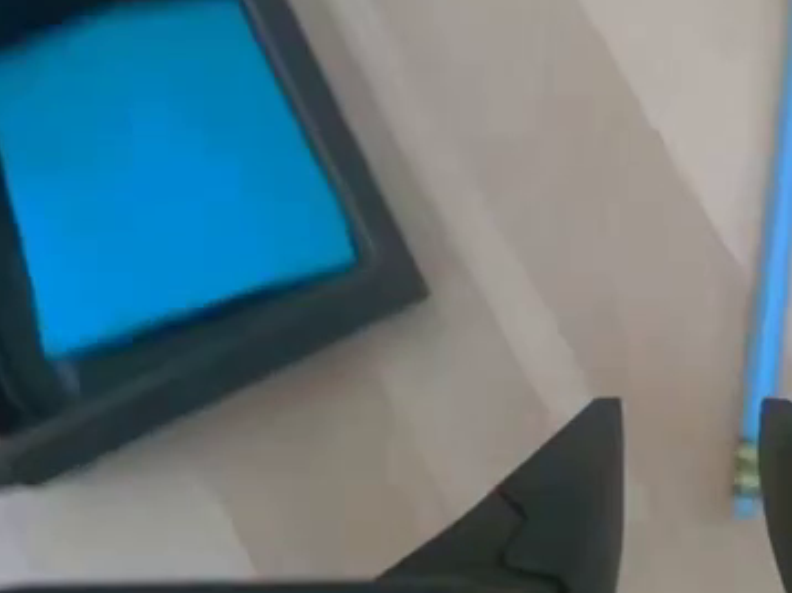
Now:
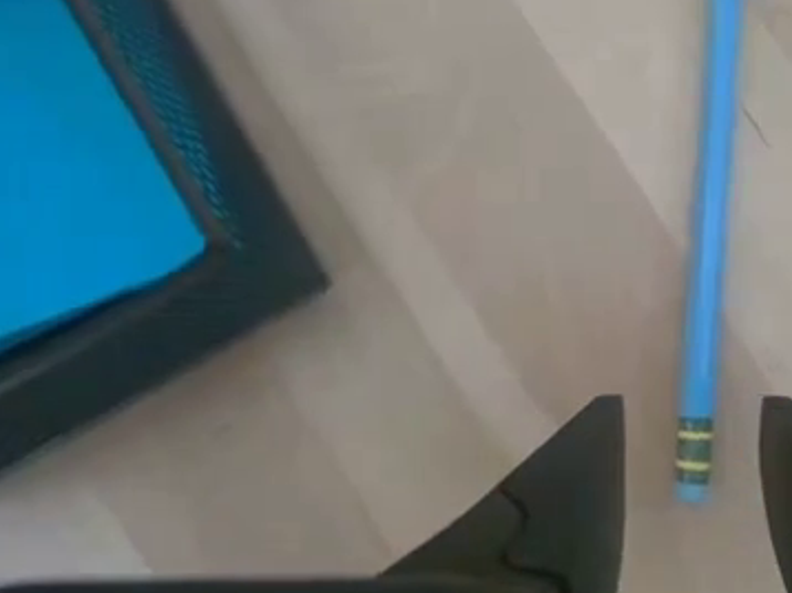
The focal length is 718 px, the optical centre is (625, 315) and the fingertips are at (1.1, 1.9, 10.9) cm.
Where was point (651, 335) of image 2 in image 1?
[717, 354]
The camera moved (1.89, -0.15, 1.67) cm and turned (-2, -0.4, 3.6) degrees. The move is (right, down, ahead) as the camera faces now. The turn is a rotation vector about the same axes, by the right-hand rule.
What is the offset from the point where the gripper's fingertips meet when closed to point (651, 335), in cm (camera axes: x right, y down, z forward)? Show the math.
In image 1: (717, 354)
Lens distortion: small
Corrected for the turn = (717, 354) rotated by (2, 0.4, -3.6) degrees = (723, 323)
Parallax in x = 723 − 651 = 72 px
Pixels from centre = 723 − 625 = 98 px
Depth = (focal length × move right − pixels from centre × move ahead) ÷ parallax = (718 × 1.89 − 98 × 1.67) ÷ 72 = (1357.02 − 163.66) ÷ 72 = 1193.36 ÷ 72 = 16.6 cm
Right of the camera = (x − centre x) × depth ÷ focal length = (651 − 625) × 16.6 ÷ 718 = 0.6 cm
Down from the camera = (y − centre y) × depth ÷ focal length = (335 − 315) × 16.6 ÷ 718 = 0.5 cm
From the fingertips = (right, down, depth) − fingertips = (0.6, 0.5, 16.6) − (1.1, 1.9, 10.9) = (-0.5, -1.4, 5.7) cm
Would closing now pinch that exact spot? no
